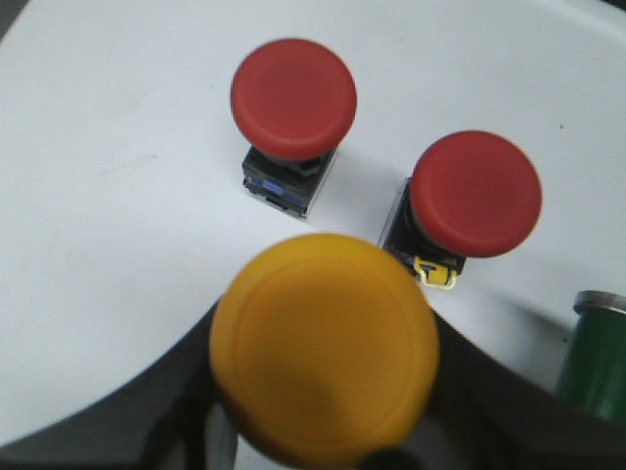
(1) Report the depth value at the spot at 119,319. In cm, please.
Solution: 20.0
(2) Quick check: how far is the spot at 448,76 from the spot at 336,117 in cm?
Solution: 11.3
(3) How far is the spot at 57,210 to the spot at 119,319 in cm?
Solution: 5.6
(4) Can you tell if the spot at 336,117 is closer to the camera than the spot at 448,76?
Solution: yep
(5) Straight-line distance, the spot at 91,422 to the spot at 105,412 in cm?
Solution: 0.3
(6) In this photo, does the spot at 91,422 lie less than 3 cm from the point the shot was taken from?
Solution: nope
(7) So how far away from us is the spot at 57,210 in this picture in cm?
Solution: 20.9
